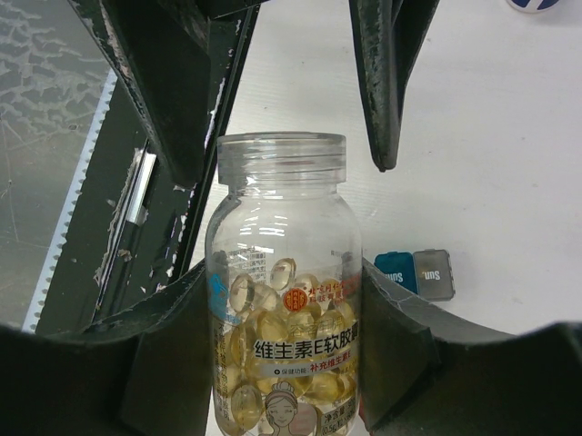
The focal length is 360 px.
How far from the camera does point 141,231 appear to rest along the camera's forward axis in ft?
1.080

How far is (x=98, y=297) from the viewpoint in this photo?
0.317 m

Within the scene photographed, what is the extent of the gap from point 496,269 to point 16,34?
0.544 meters

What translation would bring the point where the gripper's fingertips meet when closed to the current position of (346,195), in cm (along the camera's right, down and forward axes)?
(5.2, -3.8, 16.7)

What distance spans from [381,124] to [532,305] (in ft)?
0.880

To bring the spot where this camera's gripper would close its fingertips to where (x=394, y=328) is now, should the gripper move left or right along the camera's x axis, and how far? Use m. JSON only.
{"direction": "right", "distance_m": 0.026}

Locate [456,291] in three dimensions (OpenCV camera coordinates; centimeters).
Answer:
(13.6, 5.9, 28.9)

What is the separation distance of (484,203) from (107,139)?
0.357 m

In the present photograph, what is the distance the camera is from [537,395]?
41 millimetres

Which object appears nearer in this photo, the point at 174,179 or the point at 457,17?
the point at 174,179

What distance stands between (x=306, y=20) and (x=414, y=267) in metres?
0.267

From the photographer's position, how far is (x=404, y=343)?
76mm

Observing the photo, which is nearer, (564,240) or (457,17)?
(564,240)

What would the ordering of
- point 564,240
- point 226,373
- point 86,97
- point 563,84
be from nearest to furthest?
point 226,373
point 564,240
point 563,84
point 86,97

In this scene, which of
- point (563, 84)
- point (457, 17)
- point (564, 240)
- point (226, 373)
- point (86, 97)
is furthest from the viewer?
point (86, 97)

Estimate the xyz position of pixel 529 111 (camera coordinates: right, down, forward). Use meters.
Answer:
(0.213, -0.096, 0.314)

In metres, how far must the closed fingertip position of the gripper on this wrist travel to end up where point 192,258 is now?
0.194

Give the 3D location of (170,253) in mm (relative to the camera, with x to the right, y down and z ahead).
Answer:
(-110, 32, 322)

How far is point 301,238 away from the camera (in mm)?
94

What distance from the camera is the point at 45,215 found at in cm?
34.0

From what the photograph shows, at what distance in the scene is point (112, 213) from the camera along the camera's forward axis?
0.333 m

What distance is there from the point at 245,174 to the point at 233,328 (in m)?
0.043

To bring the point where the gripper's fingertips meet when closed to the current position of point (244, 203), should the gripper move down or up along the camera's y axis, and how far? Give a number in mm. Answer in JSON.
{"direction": "up", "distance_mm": 21}

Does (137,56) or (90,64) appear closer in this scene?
(137,56)

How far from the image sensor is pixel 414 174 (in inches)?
12.34

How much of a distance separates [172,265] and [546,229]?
1.055 ft

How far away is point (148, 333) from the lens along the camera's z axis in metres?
0.068
